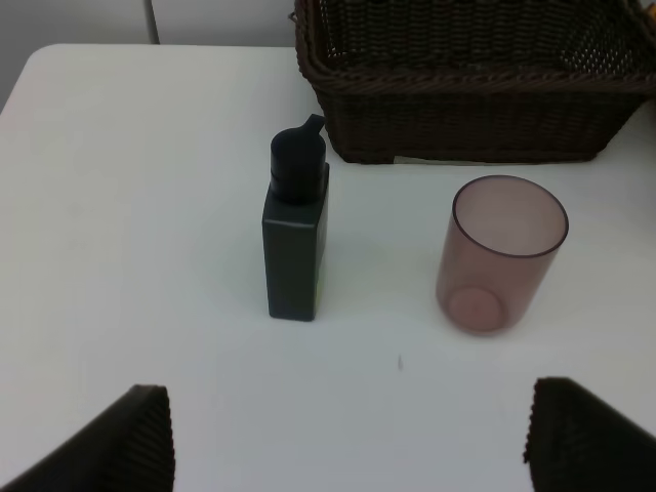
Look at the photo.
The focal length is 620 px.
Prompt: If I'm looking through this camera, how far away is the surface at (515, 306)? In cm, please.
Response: ~40.5 cm

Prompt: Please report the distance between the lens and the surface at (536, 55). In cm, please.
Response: ~64.0 cm

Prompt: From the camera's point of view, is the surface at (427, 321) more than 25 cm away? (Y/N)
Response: Y

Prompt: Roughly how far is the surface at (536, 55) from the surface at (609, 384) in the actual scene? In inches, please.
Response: ~14.3 in

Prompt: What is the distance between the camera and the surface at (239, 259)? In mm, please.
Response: ~477 mm

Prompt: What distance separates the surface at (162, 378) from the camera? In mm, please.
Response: ~411 mm

